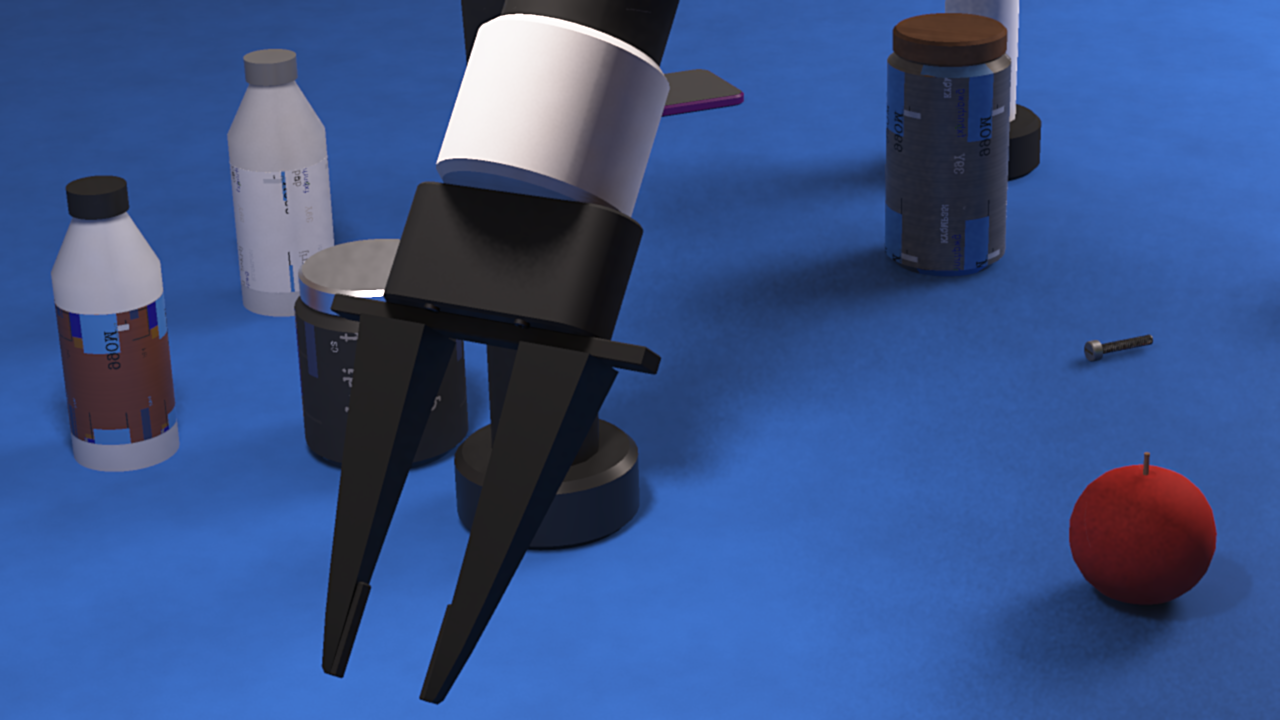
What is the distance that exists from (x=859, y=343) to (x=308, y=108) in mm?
344

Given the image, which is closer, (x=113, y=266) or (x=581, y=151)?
(x=581, y=151)

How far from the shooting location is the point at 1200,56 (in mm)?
1914

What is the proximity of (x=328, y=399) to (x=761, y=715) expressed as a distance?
1.059 feet

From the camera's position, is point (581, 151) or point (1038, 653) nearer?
point (581, 151)

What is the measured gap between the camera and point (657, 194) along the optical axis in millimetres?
1654

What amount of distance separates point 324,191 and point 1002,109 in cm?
39.9

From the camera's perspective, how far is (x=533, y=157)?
750 mm

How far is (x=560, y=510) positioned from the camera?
1180mm

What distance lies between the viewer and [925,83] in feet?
4.78

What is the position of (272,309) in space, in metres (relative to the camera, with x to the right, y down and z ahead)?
(-0.215, -0.030, 1.472)

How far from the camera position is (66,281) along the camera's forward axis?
1249mm

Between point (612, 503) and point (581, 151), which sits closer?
point (581, 151)

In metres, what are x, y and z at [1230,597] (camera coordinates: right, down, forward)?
(0.266, 0.107, 1.132)

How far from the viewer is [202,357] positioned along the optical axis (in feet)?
4.66

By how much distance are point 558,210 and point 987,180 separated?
2.499 ft

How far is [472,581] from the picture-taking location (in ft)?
2.44
